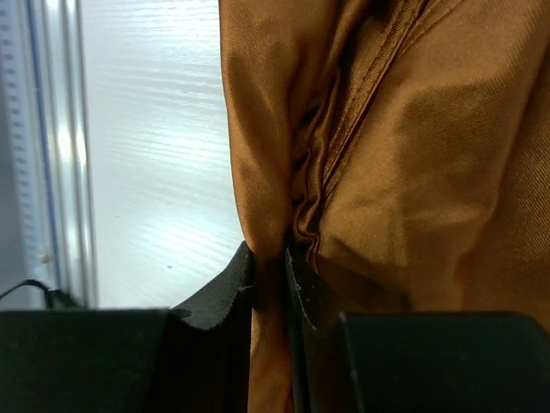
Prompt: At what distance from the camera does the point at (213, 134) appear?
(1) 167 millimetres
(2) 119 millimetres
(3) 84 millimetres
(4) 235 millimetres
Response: (1)

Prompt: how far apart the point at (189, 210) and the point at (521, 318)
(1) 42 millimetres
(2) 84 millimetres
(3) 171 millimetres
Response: (3)

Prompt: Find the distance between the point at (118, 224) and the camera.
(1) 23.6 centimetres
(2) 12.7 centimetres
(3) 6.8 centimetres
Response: (1)

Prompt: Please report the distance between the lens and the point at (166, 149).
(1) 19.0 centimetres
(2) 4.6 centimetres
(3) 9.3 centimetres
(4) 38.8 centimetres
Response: (1)

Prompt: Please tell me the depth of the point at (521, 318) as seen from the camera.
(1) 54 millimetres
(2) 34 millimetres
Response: (2)

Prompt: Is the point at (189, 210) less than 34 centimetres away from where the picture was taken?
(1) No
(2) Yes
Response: (2)

